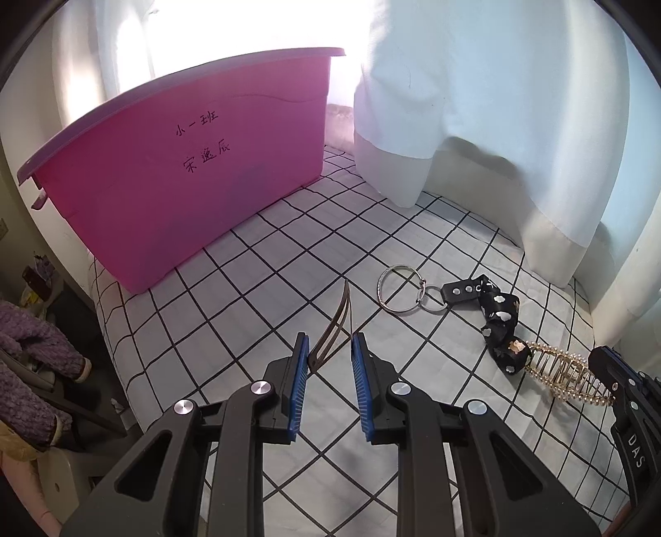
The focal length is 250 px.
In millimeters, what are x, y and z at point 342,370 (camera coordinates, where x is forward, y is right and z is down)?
(176, 8, 68)

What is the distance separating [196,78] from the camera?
0.13 m

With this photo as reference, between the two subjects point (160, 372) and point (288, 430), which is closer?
point (288, 430)

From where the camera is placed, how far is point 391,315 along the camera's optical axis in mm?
205

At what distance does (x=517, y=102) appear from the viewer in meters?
0.18

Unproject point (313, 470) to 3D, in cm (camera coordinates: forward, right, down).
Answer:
(12.9, -1.2, 12.6)

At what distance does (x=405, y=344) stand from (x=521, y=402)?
4.62 inches

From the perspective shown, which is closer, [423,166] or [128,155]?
[128,155]

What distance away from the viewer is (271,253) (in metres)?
0.25

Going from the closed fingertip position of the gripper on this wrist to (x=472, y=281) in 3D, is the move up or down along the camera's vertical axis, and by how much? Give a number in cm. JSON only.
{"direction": "up", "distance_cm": 3.0}

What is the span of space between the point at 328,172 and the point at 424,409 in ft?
1.16

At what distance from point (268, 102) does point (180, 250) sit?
0.17 m

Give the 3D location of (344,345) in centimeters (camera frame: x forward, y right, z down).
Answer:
(18.9, 1.0, 5.2)

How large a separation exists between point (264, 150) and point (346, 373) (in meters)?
0.23

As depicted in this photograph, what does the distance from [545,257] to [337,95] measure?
15.38 inches

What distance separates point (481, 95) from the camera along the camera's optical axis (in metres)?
0.21

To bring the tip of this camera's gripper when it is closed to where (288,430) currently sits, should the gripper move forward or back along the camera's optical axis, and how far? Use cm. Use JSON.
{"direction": "back", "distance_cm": 6.8}

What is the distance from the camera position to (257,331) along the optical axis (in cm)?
19.6

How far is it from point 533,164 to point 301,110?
27.4cm

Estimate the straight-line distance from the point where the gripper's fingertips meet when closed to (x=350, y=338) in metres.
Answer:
0.07

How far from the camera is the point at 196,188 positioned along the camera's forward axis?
0.20m

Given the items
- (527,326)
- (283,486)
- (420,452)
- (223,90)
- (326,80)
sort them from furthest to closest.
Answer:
(326,80) > (527,326) > (223,90) > (283,486) > (420,452)

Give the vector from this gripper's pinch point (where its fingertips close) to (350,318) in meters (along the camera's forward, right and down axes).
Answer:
(0.073, 0.015, -0.001)

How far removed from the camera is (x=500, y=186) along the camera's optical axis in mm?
258

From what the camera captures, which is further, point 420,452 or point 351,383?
point 351,383

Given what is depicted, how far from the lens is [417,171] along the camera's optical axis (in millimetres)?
269

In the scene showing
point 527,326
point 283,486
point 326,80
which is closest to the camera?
point 283,486
